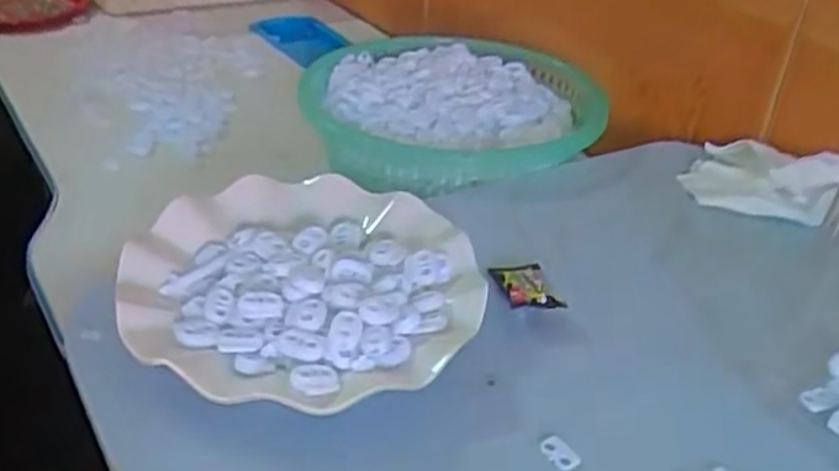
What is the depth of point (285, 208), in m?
0.422
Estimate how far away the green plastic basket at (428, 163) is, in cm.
65.9
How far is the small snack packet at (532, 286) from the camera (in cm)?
46.7
